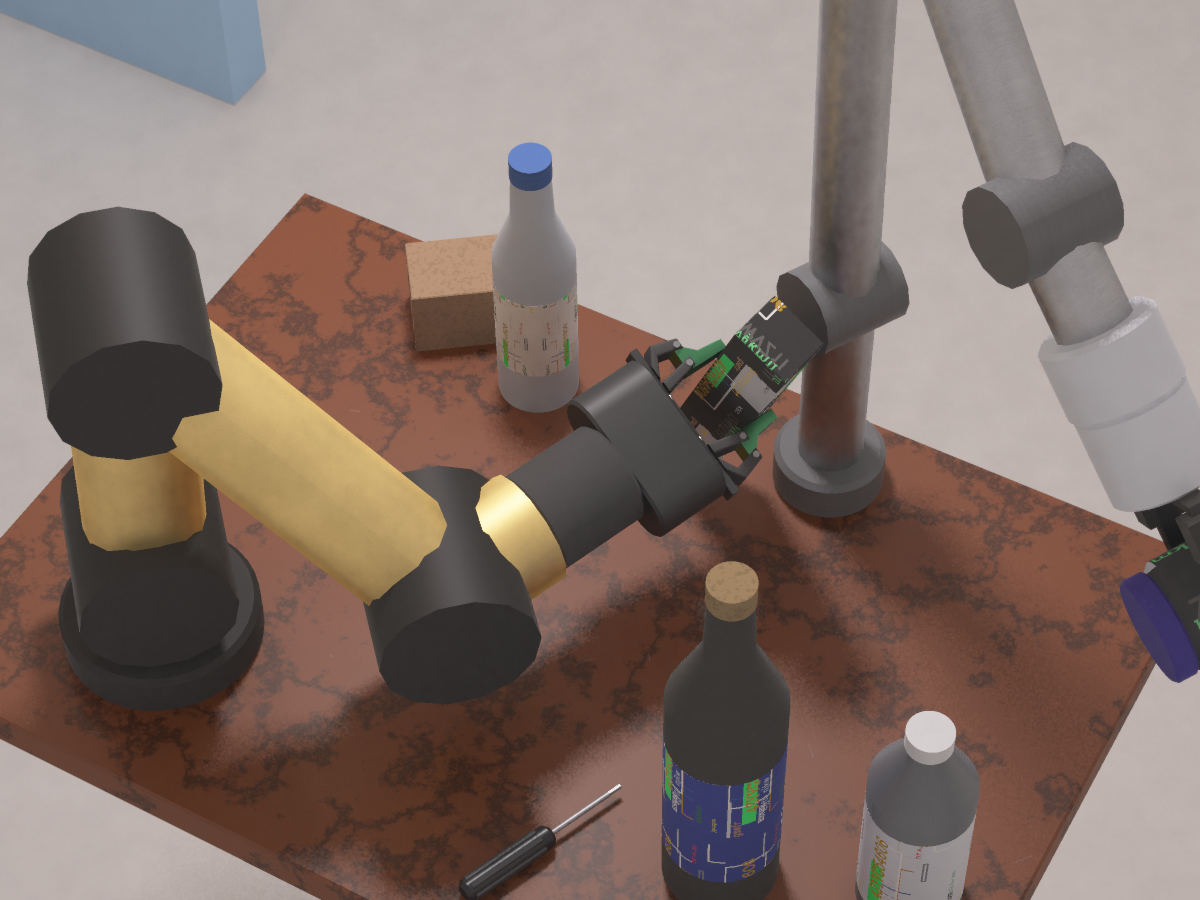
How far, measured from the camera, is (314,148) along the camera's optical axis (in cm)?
359.8

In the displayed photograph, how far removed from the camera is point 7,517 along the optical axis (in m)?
3.215

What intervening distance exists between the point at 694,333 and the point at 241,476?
66.63 inches

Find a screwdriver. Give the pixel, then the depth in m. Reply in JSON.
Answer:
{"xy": [518, 855], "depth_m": 1.817}

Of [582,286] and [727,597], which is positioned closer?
[727,597]

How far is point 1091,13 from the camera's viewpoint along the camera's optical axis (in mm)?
3749

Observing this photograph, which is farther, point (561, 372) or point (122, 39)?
point (122, 39)

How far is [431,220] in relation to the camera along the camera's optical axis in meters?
3.513

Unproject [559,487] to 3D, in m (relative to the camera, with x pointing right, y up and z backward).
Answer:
(-0.026, -0.024, -1.821)

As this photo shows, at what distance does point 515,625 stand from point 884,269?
34.5cm

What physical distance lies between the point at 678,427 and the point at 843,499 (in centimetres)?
19.0

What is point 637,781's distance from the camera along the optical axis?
6.143 feet

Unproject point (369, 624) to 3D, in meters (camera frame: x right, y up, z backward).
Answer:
(-0.147, -0.112, -1.805)

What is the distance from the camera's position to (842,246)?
182.5cm

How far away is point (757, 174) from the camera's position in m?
3.560

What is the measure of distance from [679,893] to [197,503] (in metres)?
0.399

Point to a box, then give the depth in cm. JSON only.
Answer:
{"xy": [751, 372], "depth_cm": 182.9}

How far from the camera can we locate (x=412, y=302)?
6.819 feet

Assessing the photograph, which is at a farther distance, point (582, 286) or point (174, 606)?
point (582, 286)
